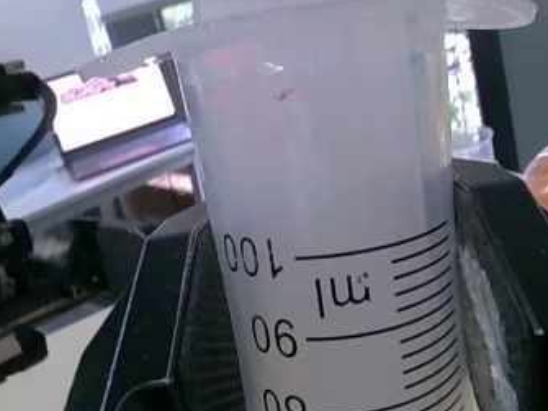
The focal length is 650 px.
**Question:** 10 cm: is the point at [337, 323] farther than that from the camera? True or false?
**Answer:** false

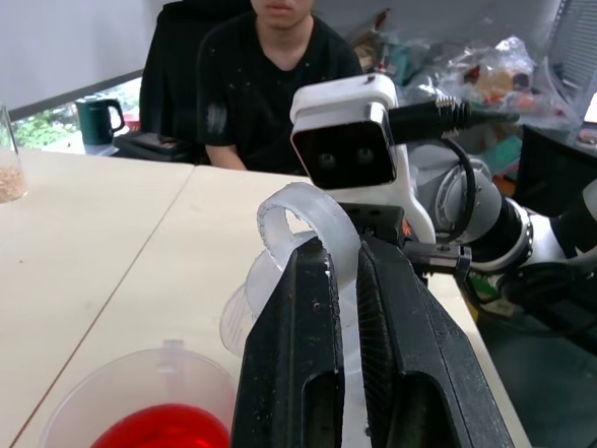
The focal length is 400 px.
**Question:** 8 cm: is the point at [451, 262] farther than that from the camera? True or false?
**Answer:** true

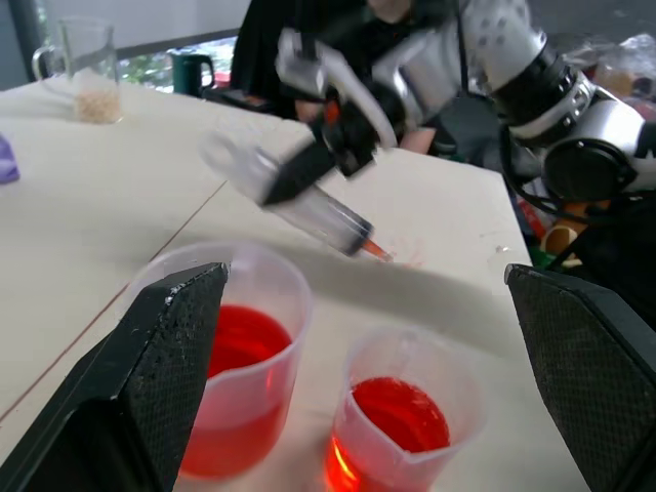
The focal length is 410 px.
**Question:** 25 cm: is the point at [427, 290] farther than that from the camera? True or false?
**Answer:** true

